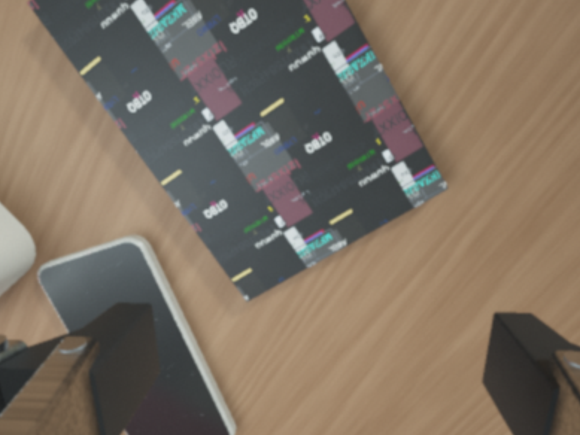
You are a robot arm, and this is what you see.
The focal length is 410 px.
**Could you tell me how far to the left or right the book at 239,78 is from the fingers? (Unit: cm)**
Left: 3.8 cm.

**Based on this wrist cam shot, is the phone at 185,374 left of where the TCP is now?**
Yes.

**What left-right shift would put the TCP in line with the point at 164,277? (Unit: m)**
Left: 0.086 m.

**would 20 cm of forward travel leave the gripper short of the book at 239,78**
No.

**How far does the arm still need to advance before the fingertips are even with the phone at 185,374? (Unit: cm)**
11.7 cm.

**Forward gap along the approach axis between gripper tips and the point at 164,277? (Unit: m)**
0.123 m.

